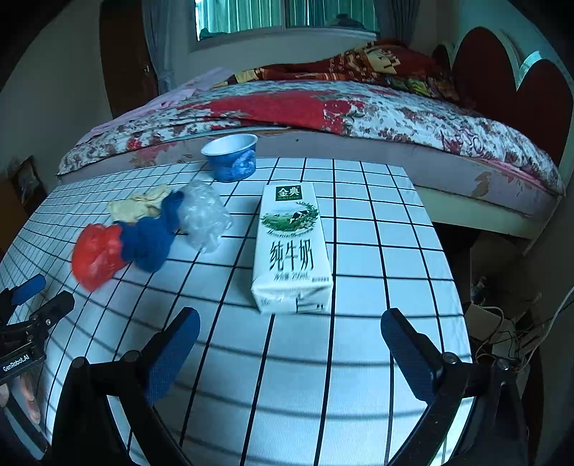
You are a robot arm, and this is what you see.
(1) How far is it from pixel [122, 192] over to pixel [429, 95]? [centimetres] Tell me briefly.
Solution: Straight-line distance, pixel [122, 192] to pixel [429, 95]: 126.3 cm.
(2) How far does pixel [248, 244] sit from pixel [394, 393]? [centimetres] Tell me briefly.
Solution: Taking depth into account, pixel [394, 393] and pixel [248, 244] are 18.5 cm apart.
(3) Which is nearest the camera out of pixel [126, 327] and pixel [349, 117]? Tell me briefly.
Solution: Of pixel [126, 327] and pixel [349, 117], nearest the camera position is pixel [126, 327].
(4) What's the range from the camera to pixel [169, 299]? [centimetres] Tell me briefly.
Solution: The camera is separated from pixel [169, 299] by 17.8 cm.
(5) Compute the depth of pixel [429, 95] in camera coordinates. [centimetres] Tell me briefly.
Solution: From the lens, pixel [429, 95] is about 71.6 cm away.
